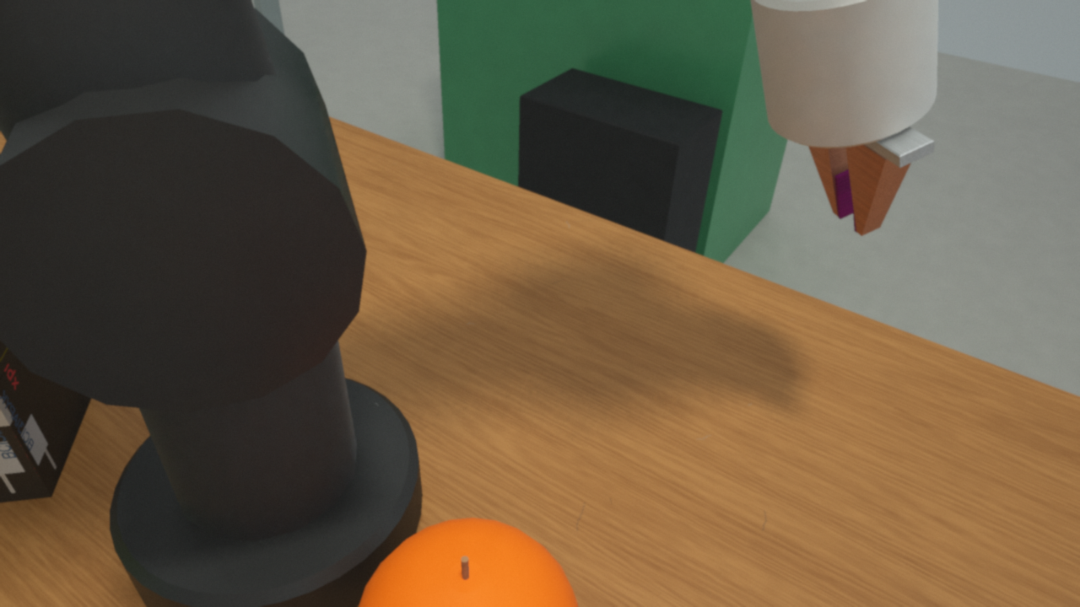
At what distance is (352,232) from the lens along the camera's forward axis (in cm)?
21.8

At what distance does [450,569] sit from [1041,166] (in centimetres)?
318.7

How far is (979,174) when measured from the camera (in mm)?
2698

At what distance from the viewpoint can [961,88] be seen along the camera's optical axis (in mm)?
3346

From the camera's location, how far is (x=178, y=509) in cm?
31.9

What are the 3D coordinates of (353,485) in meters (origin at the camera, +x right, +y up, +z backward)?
(-0.083, -0.080, -0.332)

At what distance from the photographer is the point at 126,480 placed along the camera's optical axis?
330 mm

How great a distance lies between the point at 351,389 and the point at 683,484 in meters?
0.175

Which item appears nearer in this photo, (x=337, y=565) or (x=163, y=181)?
(x=163, y=181)

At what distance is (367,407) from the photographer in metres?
0.369

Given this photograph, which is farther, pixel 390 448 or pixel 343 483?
pixel 390 448

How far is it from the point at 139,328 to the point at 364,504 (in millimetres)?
141

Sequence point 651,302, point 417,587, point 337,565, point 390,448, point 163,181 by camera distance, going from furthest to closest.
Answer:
point 651,302
point 390,448
point 337,565
point 417,587
point 163,181

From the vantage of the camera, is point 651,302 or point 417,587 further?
point 651,302

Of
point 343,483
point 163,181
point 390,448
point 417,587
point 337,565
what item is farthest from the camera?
point 390,448

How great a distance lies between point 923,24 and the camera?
0.908 ft

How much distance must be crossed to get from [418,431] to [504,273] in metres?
0.153

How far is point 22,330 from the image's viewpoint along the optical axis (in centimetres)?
20.3

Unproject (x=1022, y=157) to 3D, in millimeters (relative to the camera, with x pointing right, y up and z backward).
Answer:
(1808, 549, -2818)

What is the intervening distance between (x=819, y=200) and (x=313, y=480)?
2469 mm

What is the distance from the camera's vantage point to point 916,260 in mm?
2246

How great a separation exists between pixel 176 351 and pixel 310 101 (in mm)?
90

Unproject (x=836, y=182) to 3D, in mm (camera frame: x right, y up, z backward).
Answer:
(142, 58, -359)
